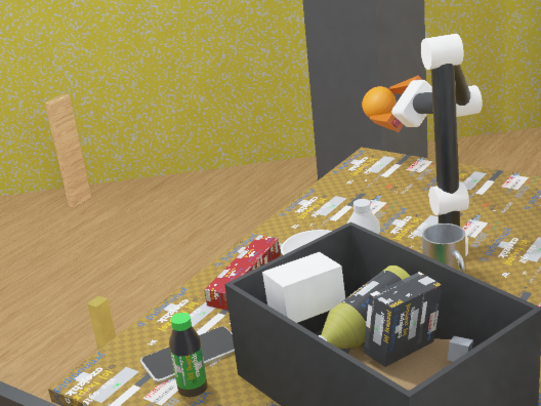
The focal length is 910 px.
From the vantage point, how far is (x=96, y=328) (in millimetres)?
2903

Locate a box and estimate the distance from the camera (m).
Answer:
[402,318], 1.249 m

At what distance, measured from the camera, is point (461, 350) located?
1.263 metres

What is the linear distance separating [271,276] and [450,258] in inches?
14.98

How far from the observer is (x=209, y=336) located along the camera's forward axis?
152.5 cm

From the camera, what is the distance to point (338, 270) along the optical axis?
1341mm

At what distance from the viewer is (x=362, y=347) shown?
1.335 metres

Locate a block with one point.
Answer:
(458,348)

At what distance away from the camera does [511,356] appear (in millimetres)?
1208

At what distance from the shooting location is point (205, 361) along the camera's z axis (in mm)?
1465

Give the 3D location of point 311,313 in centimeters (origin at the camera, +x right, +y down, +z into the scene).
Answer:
(6.2, 16.3, 134.0)

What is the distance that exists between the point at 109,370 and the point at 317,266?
15.81 inches

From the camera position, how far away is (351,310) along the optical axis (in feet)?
4.291

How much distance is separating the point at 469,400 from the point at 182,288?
67.3 cm

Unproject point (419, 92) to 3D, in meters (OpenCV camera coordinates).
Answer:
(0.301, -0.222, 1.829)
